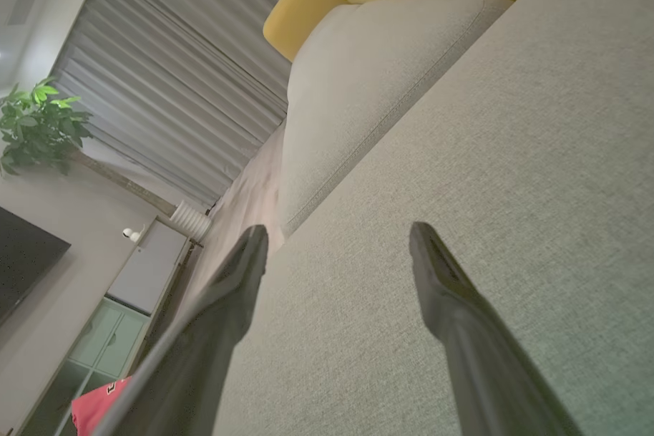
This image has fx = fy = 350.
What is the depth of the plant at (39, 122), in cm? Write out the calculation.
Physical size ≈ 72.7 cm
Opposite edges: (39, 81), (39, 166)
Size in pixels = 166 − 81 = 85 px
Distance from the camera = focal length × physical size / size in pixels = 350 × 72.7 / 85 = 299.4 cm
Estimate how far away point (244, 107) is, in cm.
375.3
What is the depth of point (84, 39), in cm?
334.1
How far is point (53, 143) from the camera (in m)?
2.965
